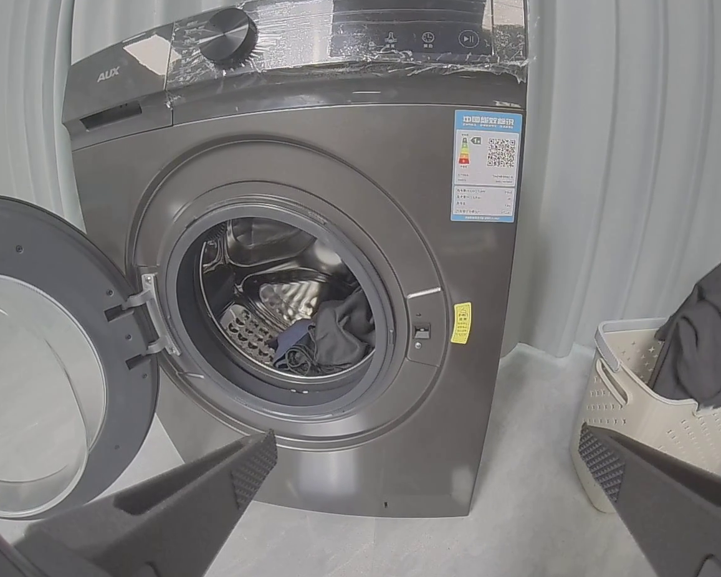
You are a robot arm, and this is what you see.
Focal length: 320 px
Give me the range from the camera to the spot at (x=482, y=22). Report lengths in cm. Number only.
22.5
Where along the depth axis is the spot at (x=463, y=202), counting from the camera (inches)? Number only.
12.0
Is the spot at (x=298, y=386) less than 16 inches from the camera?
No
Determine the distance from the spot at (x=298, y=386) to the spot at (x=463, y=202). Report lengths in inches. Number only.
15.8
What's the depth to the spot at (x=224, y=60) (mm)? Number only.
271
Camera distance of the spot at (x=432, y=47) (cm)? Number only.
24.1
